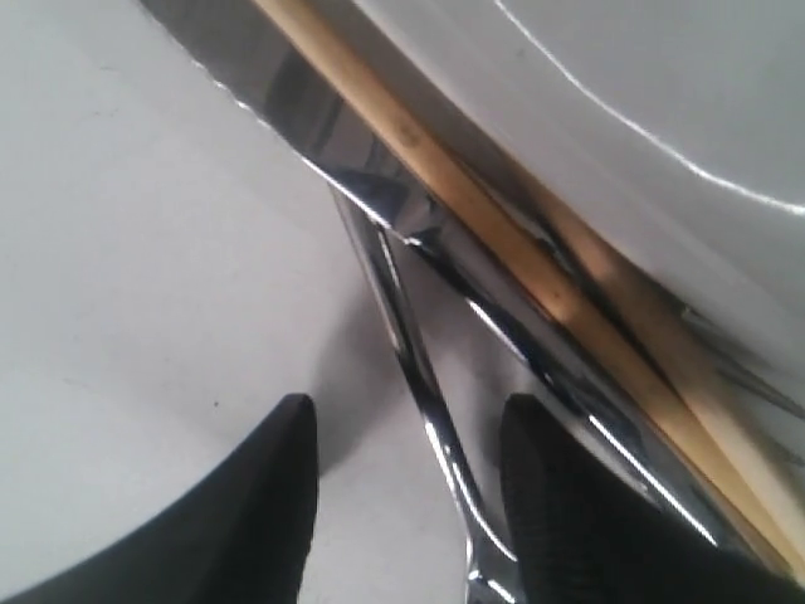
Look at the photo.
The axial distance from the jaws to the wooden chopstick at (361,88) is 0.7 in.
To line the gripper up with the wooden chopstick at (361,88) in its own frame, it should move 0.3 in to the left and 2.5 in up.
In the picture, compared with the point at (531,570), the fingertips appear higher.
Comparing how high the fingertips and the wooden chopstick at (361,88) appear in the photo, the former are lower.
